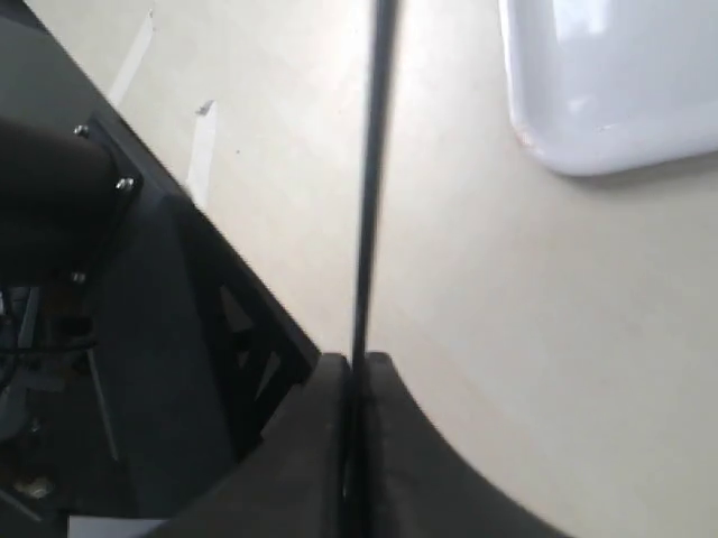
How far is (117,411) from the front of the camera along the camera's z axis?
37.0 centimetres

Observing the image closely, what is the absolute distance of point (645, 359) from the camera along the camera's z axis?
7.36 inches

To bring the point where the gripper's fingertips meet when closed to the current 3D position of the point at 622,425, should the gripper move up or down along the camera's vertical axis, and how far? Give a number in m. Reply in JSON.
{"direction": "down", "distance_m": 0.028}

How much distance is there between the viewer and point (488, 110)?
0.232m

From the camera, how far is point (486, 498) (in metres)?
0.067

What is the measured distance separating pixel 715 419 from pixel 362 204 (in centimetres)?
15.7

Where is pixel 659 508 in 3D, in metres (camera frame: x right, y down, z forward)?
(0.097, 0.084, 0.178)

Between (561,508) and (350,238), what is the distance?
0.139m

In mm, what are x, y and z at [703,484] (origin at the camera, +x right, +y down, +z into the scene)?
(108, 74, 173)

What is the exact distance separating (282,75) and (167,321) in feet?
0.533

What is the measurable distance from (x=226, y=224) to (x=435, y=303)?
0.462 feet

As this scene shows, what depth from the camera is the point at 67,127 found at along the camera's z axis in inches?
15.26

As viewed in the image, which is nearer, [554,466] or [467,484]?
[467,484]

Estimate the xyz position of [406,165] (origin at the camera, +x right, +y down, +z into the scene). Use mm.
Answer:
(22, -37, 252)

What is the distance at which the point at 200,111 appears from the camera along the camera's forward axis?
0.343 m

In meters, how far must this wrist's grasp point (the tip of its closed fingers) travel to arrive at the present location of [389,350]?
0.124

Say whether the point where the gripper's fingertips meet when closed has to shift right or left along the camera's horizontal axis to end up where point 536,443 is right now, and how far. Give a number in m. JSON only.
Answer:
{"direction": "right", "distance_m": 0.066}

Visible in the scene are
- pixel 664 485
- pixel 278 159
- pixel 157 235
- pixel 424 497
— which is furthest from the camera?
pixel 157 235

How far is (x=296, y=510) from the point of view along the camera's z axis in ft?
0.207

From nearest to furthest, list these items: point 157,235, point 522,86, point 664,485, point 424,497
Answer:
point 424,497, point 664,485, point 522,86, point 157,235

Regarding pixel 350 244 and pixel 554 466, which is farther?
pixel 350 244

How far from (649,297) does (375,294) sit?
0.109 meters

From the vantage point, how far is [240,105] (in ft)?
1.060

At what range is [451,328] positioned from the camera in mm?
227

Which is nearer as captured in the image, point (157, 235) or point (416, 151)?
point (416, 151)

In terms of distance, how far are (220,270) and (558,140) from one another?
211 millimetres

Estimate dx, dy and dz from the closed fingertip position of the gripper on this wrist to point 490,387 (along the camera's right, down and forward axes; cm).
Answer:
(5.2, 2.3, 9.5)
